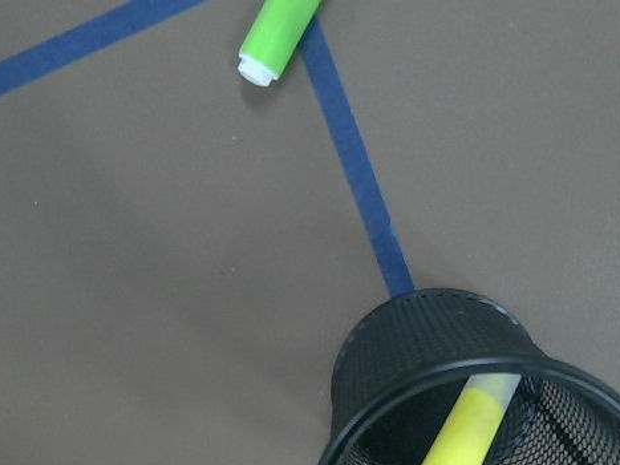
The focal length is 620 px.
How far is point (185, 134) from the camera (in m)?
0.223
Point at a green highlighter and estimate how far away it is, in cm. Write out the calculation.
Position in the image: (282, 20)
Edge pixels: (254, 24), (295, 46)
Apparent size = sqrt((295 - 254)^2 + (46 - 24)^2) = 47 px
Physical size: about 1.5 cm
Depth = focal length * physical size / apparent size = 620 * 1.5 / 47 = 19.8 cm
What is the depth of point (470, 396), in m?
0.194
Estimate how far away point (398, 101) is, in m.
0.218
